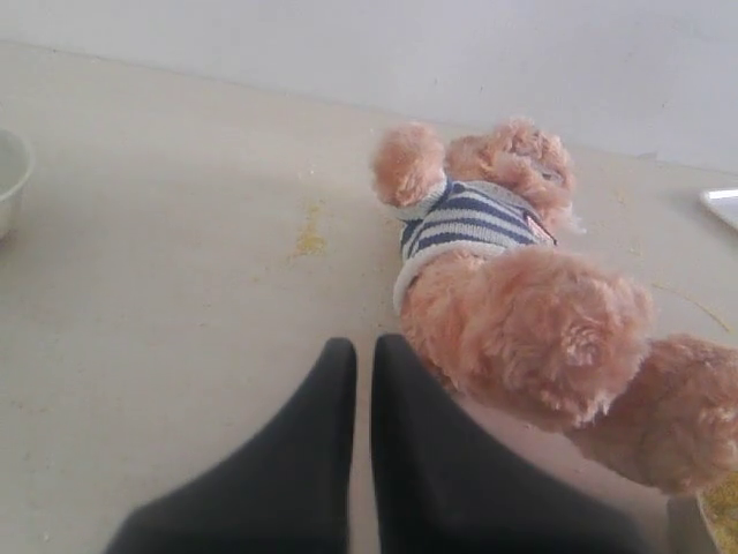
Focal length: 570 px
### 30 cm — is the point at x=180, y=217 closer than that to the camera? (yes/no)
No

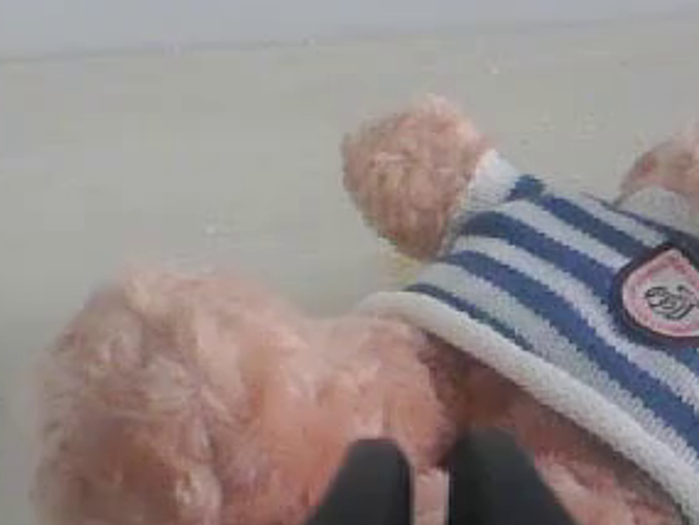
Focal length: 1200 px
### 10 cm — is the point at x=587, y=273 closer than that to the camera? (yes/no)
No

